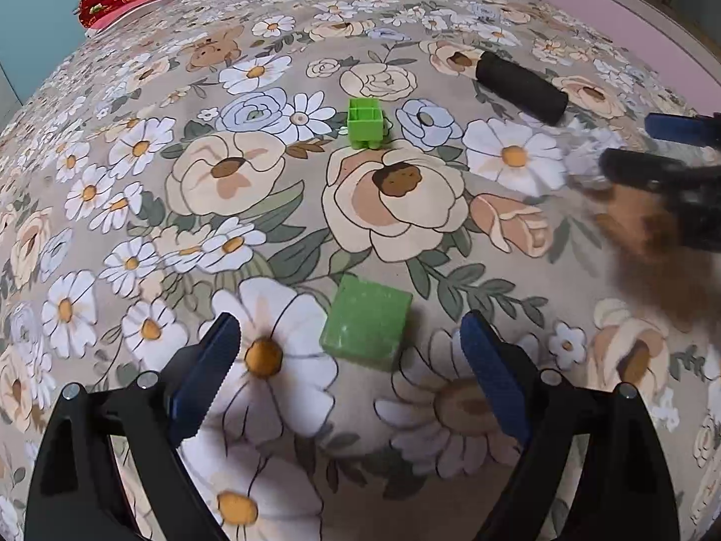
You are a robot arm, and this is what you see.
Prompt: Which half of the frame is the worse place to drop a tool that must not touch the black foam cylinder @ column 522, row 87, right or left?
Response: Right

Prompt: To crop the paper ball out of the photo while keeping the solid green block @ column 366, row 322, which edge should you trim from: top or bottom?
Response: Top

Prompt: Suppose the frame gets spun around a half turn. Would the paper ball then be to the right or left of the solid green block @ column 366, row 322?
Response: Left

Prompt: Tapping the paper ball on its left side as the camera sees it: will that move the paper ball away from the solid green block @ column 366, row 322?
Response: Yes

Prompt: If this photo were printed and then turned round through a full circle, which side would the black foam cylinder @ column 522, row 87 be on, right or left?
Response: Right

